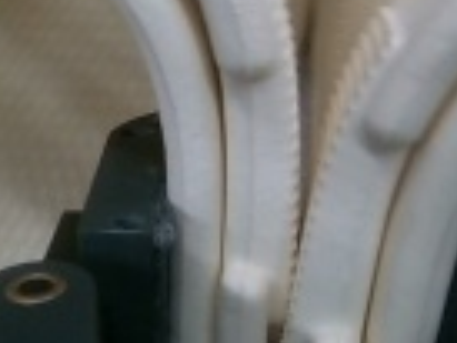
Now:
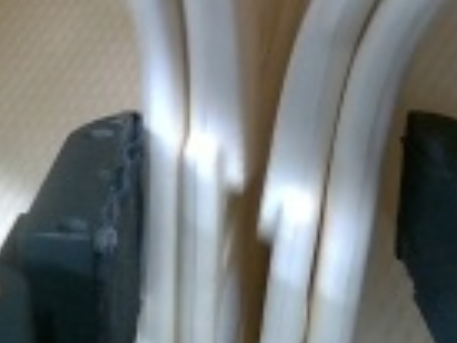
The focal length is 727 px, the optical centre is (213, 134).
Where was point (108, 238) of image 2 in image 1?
on the gripper
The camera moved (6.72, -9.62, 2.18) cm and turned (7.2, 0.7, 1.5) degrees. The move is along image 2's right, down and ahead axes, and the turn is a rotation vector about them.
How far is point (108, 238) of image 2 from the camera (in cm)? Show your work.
Same point in image 1: it moves with the camera, so can't triangulate
Estimated depth ≈ 7.3 cm
